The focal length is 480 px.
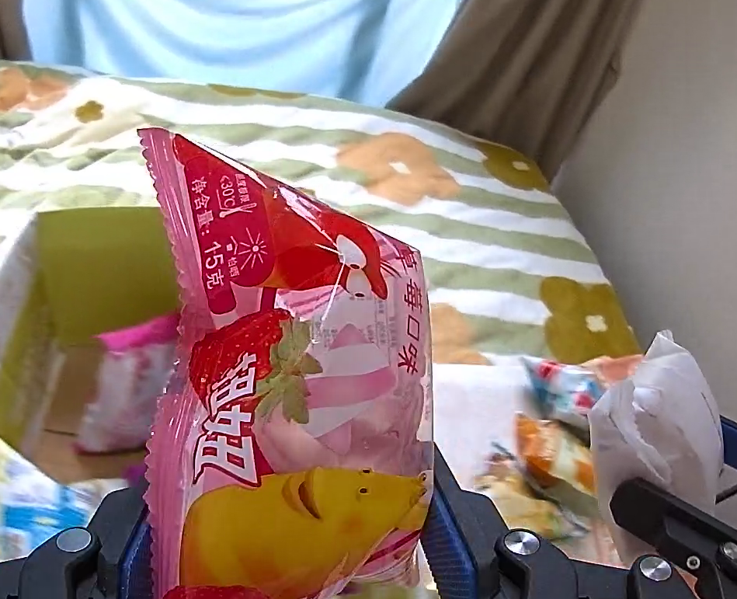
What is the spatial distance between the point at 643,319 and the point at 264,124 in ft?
3.552

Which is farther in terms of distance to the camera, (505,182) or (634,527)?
(505,182)

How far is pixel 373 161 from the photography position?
113.5cm

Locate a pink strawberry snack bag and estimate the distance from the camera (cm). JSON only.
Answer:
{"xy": [285, 397], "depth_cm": 8.1}

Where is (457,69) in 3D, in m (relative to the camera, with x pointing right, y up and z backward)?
(0.298, 0.724, -1.374)

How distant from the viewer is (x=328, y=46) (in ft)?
4.317

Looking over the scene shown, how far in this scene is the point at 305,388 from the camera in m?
0.082

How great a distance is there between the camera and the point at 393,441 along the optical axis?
0.297ft

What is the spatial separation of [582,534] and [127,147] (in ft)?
3.453

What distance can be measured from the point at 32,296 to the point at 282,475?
0.331m

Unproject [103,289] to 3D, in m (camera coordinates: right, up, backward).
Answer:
(-0.216, 0.011, -0.349)

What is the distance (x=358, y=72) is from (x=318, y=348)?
1.502 metres

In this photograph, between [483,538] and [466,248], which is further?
[466,248]

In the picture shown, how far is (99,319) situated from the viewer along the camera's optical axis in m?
0.361

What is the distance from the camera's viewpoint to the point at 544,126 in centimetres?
148.1

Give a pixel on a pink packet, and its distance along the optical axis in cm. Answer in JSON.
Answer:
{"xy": [125, 388], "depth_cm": 29.6}

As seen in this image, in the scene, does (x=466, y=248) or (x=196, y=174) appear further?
(x=466, y=248)

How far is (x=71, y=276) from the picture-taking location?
33.0 centimetres

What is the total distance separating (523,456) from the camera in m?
0.393
